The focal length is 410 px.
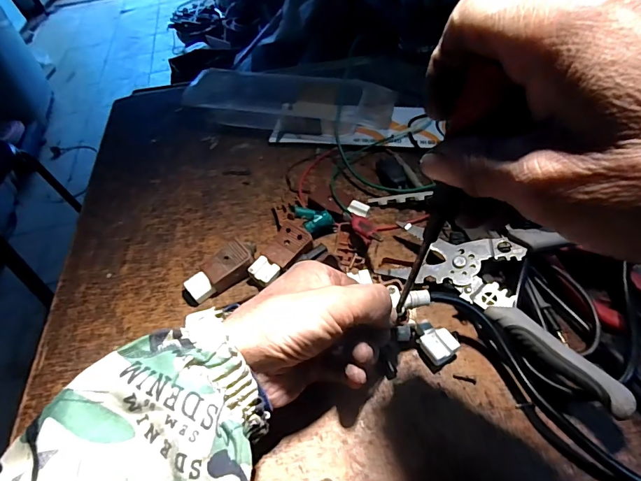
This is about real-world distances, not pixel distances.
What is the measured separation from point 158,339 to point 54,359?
0.16 metres

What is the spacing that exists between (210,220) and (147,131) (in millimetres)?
184

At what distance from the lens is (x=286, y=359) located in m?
0.23

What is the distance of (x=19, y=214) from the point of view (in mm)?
1757

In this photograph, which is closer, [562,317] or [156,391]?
[156,391]

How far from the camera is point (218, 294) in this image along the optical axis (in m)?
0.35

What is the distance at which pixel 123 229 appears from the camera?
1.335ft

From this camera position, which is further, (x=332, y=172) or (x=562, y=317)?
(x=332, y=172)

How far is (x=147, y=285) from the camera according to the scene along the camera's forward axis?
1.188 ft

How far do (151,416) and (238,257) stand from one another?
170mm

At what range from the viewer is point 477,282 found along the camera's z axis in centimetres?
31.6

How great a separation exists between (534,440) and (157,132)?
0.49 meters

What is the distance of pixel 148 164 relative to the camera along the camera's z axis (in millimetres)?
466

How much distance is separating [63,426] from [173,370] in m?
0.05

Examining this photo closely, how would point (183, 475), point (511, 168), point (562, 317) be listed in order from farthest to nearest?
1. point (562, 317)
2. point (183, 475)
3. point (511, 168)

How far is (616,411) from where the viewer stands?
0.804ft

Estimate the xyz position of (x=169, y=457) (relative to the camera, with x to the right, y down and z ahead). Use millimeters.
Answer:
(-69, 100, 187)

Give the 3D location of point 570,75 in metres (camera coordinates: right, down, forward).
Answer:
(0.071, -0.047, 0.115)

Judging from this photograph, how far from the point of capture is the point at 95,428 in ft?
0.62

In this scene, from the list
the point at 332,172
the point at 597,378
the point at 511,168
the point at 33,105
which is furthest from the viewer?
the point at 33,105

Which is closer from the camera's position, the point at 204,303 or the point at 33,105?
the point at 204,303

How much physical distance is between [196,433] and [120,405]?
0.135ft

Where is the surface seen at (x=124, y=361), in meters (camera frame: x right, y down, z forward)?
(-0.100, 0.061, 0.208)
